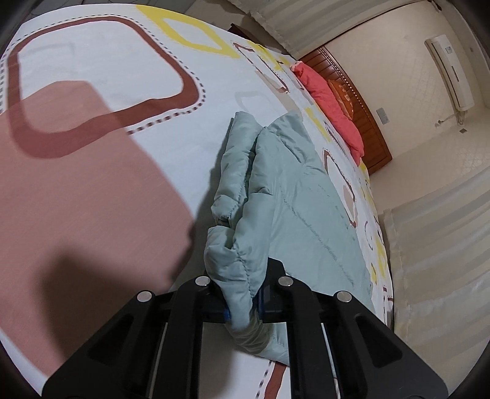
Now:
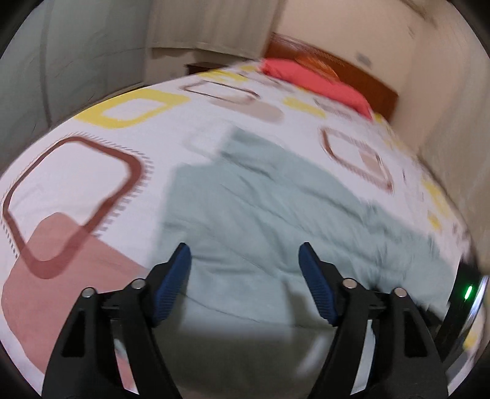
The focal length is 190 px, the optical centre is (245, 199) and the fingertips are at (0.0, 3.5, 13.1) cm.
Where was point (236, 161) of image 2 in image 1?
[280, 136]
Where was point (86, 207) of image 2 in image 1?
[125, 95]
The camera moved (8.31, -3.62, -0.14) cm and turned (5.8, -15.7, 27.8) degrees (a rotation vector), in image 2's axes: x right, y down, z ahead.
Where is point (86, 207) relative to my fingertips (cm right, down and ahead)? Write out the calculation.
Same point in image 1: (125, 95)
Lens distortion: too large to triangulate
Estimated depth ≈ 15.7 cm
Right of the camera ≈ -18.0 cm
Down from the camera ≈ 0.8 cm
Offset = (right, down, depth) − fingertips = (-18.0, 0.8, 15.7) − (0.0, 3.5, 13.1) = (-18.0, -2.7, 2.6) cm
Would the fingertips close on that exact spot? no
